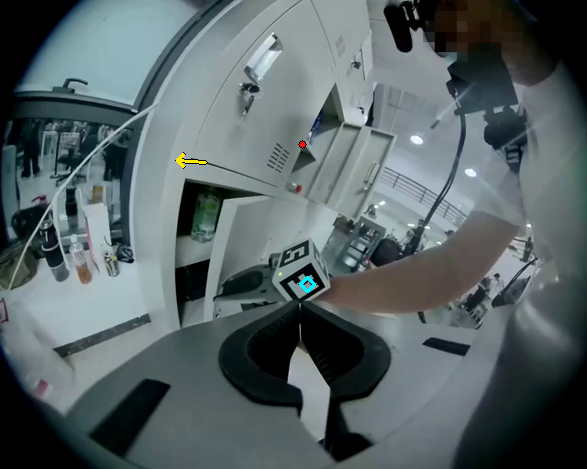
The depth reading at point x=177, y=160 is 14.8 cm.
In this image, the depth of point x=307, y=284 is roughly 18.5 cm.
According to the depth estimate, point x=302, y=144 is 38.1 cm from the camera.
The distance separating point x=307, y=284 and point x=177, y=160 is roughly 25.7 cm.
